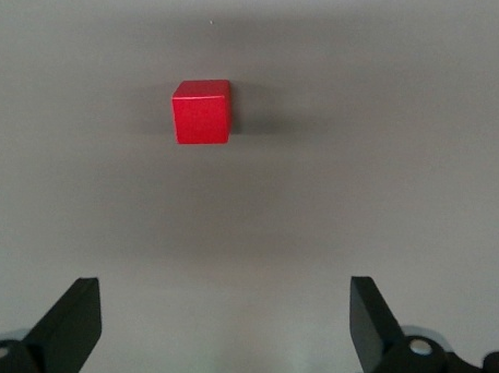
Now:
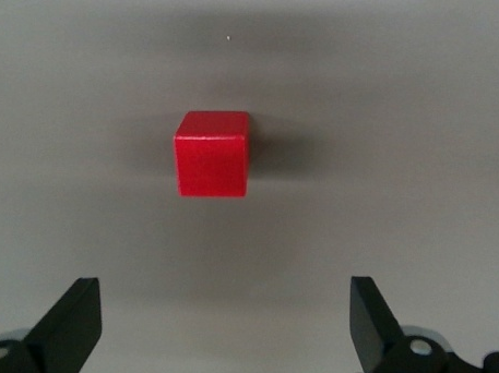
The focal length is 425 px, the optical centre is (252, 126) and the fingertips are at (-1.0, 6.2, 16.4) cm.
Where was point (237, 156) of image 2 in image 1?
[221, 111]
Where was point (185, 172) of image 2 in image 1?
[180, 125]
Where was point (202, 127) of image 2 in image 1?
[193, 91]
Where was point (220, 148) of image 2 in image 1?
[207, 105]
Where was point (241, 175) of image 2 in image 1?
[225, 125]
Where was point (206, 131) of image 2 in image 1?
[197, 93]
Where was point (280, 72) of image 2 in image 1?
[253, 49]
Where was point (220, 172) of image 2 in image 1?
[208, 124]
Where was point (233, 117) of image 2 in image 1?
[217, 83]
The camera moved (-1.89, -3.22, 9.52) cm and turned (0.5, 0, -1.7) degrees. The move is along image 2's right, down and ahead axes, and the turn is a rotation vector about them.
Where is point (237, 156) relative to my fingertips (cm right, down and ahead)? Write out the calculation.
Match in image 1: (221, 111)
Lens distortion: small
With the camera's turn undone = (221, 111) rotated by (-0.5, 0, 1.7) degrees = (221, 114)
Disparity in y = 114 − 156 = -42 px
Pixels from centre = 114 − 126 = -12 px
Depth = (focal length × move down − pixels from centre × move ahead) / disparity = (425 × (-3.22) − (-12) × 9.52) / (-42) = (-1368.5 − (-114.24)) / (-42) = -1254.26 / (-42) = 29.9 cm
Right of the camera = (x − centre x) × depth / focal length = (237 − 252) × 29.9 / 425 = -1.1 cm
Down from the camera = (y − centre y) × depth / focal length = (156 − 126) × 29.9 / 425 = 2.1 cm
From the fingertips = (right, down, depth) − fingertips = (-1.1, 2.1, 29.9) − (-1.0, 6.2, 16.4) = (-0.1, -4.1, 13.5) cm
Would closing now pinch that exact spot? no
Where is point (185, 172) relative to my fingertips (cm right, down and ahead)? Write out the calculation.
Match in image 1: (180, 125)
Lens distortion: small
With the camera's turn undone = (180, 125) rotated by (-0.5, 0, 1.7) degrees = (180, 127)
Disparity in y = 127 − 172 = -45 px
Pixels from centre = 127 − 126 = 1 px
Depth = (focal length × move down − pixels from centre × move ahead) / disparity = (425 × (-3.22) − 1 × 9.52) / (-45) = (-1368.5 − 9.52) / (-45) = -1378.02 / (-45) = 30.6 cm
Right of the camera = (x − centre x) × depth / focal length = (185 − 252) × 30.6 / 425 = -4.8 cm
Down from the camera = (y − centre y) × depth / focal length = (172 − 126) × 30.6 / 425 = 3.3 cm
From the fingertips = (right, down, depth) − fingertips = (-4.8, 3.3, 30.6) − (-1.0, 6.2, 16.4) = (-3.8, -2.9, 14.2) cm
Would closing now pinch that exact spot? no
